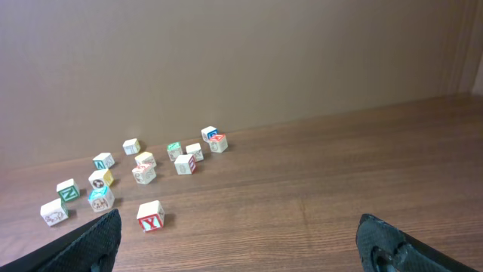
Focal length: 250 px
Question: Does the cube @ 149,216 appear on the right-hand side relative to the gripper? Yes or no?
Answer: No.

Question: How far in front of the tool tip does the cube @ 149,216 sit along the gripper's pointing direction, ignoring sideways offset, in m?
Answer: 0.205

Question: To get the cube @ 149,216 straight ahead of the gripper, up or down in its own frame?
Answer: down

